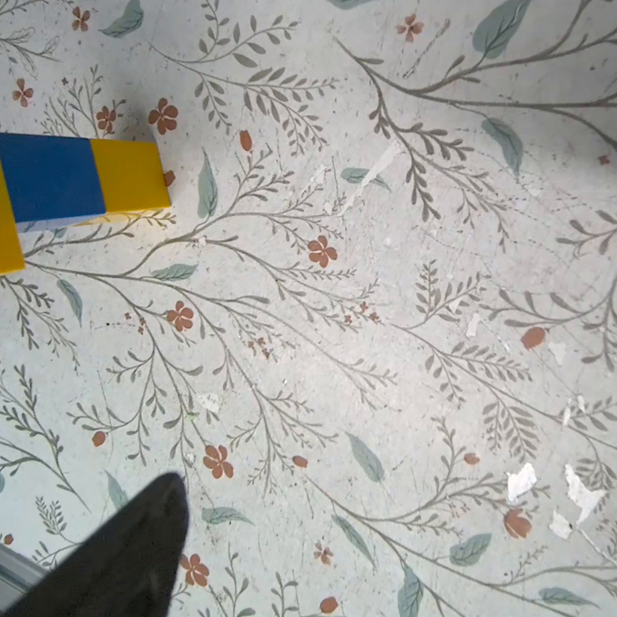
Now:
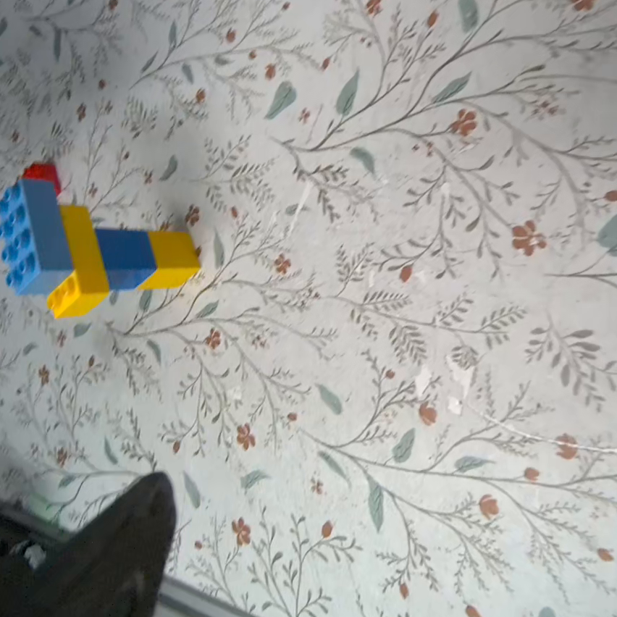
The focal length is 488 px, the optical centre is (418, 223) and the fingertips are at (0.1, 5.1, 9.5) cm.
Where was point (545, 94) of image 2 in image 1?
out of view
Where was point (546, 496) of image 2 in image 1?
out of view
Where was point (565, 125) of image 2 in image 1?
out of view
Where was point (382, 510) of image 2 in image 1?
[418, 608]
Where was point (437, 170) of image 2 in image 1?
out of view
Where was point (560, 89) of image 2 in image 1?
out of view
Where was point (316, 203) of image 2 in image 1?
[401, 180]
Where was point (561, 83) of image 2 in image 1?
out of view
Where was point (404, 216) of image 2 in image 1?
[554, 256]
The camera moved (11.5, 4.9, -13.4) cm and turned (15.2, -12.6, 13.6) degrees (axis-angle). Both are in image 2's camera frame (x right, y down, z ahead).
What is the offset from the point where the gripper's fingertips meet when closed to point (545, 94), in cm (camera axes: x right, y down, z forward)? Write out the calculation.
In image 1: out of view, so can't triangulate
Depth ≈ 27.5 cm
Right of the camera ≈ 7.2 cm
Down from the camera ≈ -6.8 cm
Offset = (right, down, depth) - fingertips = (7.2, -6.8, 27.5) - (0.1, 5.1, 9.5) = (7.1, -11.9, 18.0) cm
Between the fingers? no
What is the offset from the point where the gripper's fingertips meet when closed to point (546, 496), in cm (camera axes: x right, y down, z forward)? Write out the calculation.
In image 1: out of view, so can't triangulate
Depth ≈ 26.2 cm
Right of the camera ≈ 6.9 cm
Down from the camera ≈ 13.7 cm
Offset = (right, down, depth) - fingertips = (6.9, 13.7, 26.2) - (0.1, 5.1, 9.5) = (6.8, 8.6, 16.7) cm
Between the fingers? no
